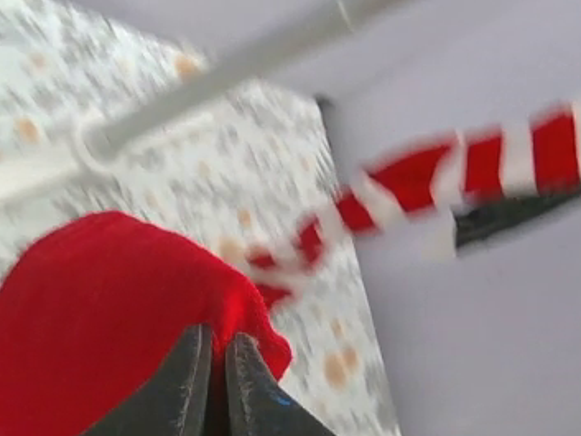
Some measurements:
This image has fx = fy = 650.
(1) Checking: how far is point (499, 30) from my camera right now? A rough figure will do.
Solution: About 0.82 meters from the camera.
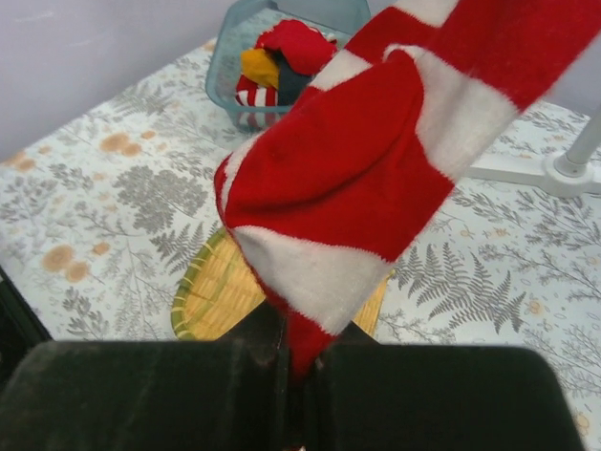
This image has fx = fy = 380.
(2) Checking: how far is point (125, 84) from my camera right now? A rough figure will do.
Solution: About 0.73 meters from the camera.
